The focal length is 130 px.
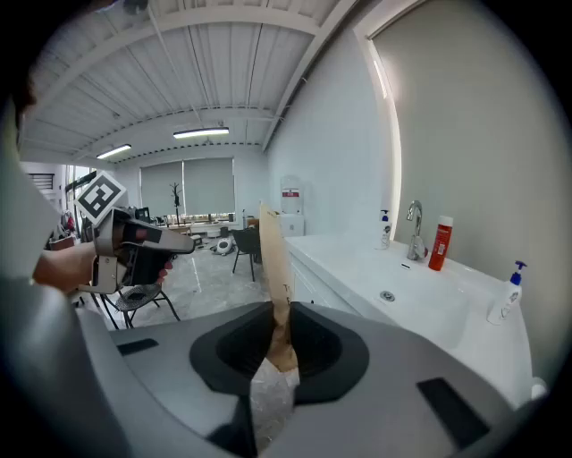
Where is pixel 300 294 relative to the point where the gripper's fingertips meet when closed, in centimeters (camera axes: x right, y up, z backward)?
(8.6, -28.3, -57.1)

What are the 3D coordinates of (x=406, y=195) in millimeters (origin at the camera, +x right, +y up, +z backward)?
(758, 227, -674)

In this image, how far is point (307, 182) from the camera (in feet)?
5.145

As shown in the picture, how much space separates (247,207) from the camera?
390.3cm

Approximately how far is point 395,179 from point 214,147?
177.19 inches

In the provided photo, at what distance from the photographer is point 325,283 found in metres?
0.427

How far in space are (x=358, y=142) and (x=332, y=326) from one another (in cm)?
110.2

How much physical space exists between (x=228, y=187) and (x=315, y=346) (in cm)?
431.2

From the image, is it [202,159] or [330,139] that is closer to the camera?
[330,139]

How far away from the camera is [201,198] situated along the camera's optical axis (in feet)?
11.961

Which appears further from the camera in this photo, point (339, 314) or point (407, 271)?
point (407, 271)

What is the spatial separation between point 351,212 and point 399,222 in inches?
13.29

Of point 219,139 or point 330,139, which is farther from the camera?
point 219,139

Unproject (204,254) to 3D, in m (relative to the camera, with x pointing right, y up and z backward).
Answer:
(-1.647, -0.466, -2.477)

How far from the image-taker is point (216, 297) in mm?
1342

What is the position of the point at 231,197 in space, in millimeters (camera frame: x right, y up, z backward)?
(-1616, 1023, -3837)

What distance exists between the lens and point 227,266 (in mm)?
2083

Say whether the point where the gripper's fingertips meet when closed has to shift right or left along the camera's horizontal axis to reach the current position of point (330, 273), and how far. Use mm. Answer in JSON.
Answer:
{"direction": "right", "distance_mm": 140}

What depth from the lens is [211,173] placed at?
141.02 inches

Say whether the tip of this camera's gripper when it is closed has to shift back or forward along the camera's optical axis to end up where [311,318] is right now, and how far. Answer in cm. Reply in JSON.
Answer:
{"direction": "back", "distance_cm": 2.9}

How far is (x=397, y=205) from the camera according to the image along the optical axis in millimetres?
737

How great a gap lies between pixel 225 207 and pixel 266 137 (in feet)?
7.467

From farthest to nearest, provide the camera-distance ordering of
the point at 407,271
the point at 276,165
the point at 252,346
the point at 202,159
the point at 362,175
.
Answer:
the point at 202,159 → the point at 276,165 → the point at 362,175 → the point at 407,271 → the point at 252,346

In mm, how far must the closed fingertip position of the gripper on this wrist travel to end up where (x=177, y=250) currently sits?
176

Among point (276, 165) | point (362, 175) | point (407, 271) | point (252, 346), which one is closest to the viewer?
point (252, 346)

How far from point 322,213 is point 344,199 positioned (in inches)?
13.45

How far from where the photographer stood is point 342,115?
2.848 feet
